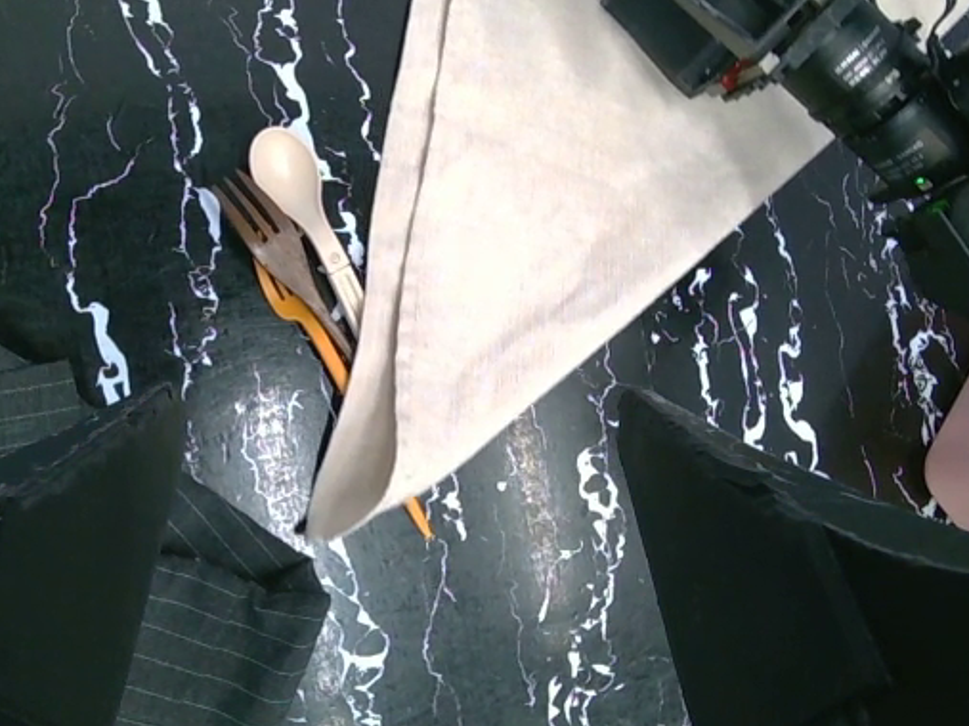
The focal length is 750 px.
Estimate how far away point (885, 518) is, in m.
0.083
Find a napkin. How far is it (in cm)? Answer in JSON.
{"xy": [555, 184], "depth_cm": 43.4}
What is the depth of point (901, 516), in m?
0.085
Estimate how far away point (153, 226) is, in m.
0.347
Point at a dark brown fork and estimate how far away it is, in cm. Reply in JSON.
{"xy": [266, 230], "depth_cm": 35.1}
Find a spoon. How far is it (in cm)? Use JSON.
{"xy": [283, 163], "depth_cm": 36.2}
